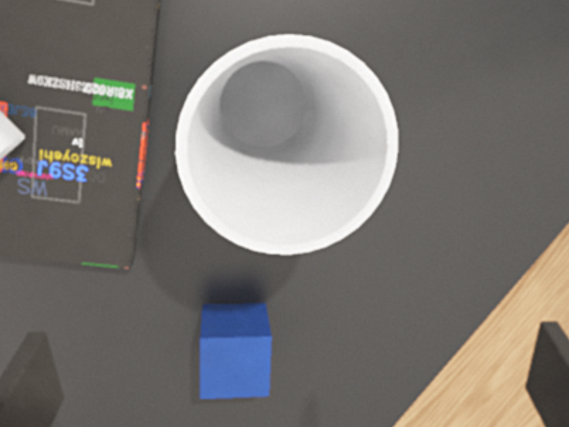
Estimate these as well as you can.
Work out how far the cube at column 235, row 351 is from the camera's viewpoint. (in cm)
approximately 27.9cm

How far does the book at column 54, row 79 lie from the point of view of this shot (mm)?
approximately 248mm

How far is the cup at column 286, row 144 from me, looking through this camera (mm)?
approximately 273mm

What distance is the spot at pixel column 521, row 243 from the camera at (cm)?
approximately 31.8cm

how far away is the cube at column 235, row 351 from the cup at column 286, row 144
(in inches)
approximately 4.2in

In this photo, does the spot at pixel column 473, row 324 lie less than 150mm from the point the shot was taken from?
no

